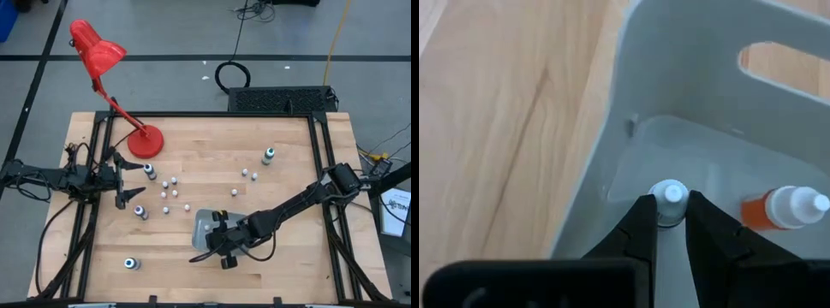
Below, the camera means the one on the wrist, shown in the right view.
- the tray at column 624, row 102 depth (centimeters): 10.7
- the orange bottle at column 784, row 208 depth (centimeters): 9.9
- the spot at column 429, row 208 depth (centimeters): 13.0
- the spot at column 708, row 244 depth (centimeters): 7.2
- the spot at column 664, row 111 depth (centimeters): 14.0
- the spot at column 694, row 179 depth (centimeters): 13.6
